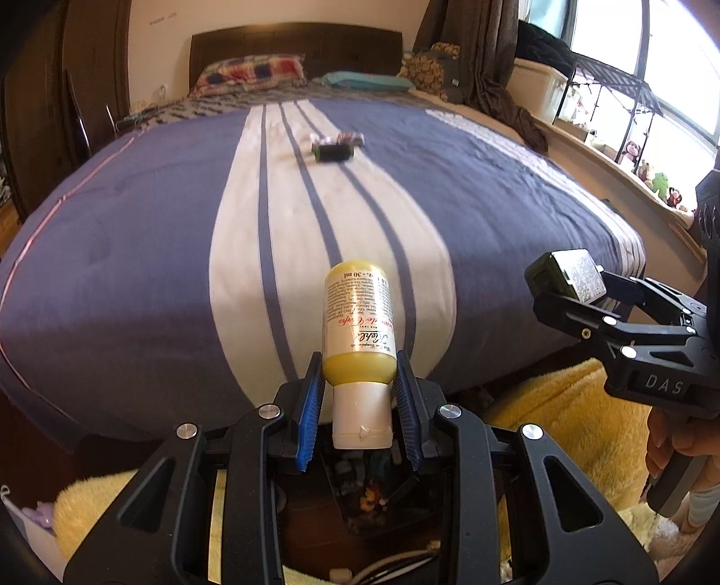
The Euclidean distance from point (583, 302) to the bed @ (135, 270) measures thirteen inches.
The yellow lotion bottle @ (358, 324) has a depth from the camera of four inches.
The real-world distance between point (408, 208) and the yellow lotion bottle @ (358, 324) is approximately eight inches.
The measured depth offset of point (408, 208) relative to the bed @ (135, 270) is three inches.
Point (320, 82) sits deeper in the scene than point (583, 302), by forty-seven inches.
